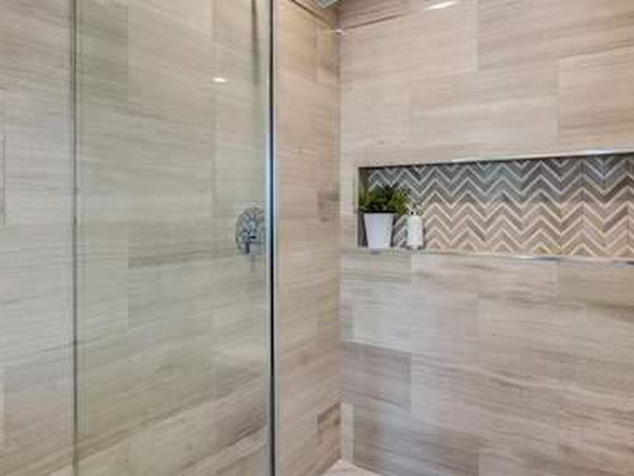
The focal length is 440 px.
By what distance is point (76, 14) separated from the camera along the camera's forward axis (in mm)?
1023

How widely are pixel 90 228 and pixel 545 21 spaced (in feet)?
5.39

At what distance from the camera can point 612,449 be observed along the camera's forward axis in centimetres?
146

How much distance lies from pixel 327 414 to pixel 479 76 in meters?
1.59

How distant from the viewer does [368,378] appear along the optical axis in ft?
6.50

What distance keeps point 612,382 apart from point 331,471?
4.05 feet

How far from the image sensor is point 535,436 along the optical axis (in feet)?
5.24

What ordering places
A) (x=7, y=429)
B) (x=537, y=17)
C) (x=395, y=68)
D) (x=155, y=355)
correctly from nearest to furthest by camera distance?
(x=7, y=429) < (x=155, y=355) < (x=537, y=17) < (x=395, y=68)

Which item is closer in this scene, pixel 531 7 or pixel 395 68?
pixel 531 7

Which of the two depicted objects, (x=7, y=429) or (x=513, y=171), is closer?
(x=7, y=429)

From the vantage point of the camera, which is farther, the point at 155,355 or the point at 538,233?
the point at 538,233

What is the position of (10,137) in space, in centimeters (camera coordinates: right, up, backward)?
(-63, 21, -94)

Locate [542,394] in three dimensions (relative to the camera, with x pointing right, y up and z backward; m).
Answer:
(0.84, -0.57, -1.58)

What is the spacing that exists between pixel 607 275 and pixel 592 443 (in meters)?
0.59

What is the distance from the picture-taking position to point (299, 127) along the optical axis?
1.82m

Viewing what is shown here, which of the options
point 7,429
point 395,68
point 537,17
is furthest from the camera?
point 395,68

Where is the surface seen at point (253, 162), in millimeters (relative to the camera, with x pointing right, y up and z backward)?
(-140, 174, -1002)

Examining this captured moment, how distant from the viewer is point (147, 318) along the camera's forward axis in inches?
43.7

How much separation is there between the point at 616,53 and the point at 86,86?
163cm

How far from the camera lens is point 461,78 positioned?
1.70 m

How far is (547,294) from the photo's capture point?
5.10 feet

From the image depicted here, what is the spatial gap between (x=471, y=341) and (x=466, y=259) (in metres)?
0.33

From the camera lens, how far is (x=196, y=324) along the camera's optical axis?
1135mm
